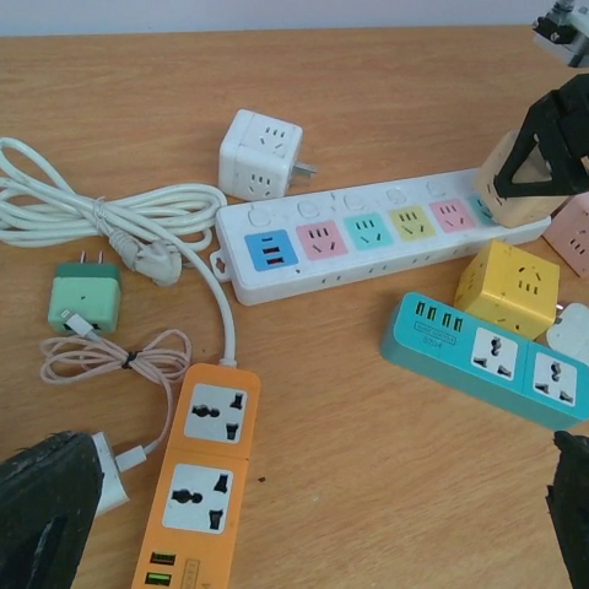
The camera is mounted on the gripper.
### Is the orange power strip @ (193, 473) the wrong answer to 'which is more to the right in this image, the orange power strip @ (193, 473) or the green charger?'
no

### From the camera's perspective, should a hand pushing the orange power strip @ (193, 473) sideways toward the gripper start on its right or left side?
left

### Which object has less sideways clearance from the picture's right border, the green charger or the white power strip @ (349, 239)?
the white power strip

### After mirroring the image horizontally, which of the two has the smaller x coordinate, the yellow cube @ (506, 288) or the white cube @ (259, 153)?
the yellow cube

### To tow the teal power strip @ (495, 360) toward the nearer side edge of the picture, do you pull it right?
yes

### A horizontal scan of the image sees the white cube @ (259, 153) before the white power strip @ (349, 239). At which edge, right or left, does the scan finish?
right

